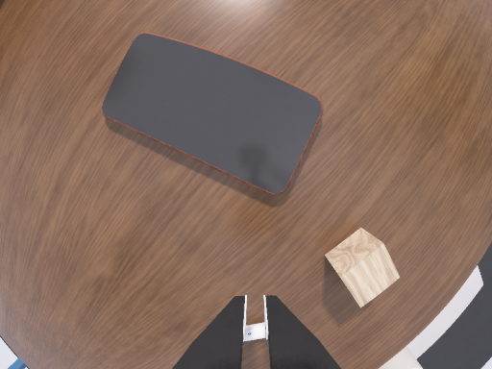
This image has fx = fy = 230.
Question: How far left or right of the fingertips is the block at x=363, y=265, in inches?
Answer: 2.8 in to the right

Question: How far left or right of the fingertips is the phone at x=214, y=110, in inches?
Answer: 1.1 in to the left

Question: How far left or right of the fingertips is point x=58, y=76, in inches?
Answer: 7.6 in to the left

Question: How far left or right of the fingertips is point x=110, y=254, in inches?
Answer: 5.0 in to the left

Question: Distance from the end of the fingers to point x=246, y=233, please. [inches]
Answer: ~2.2 in

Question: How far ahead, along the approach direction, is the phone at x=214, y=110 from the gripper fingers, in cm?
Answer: ~3.9 cm

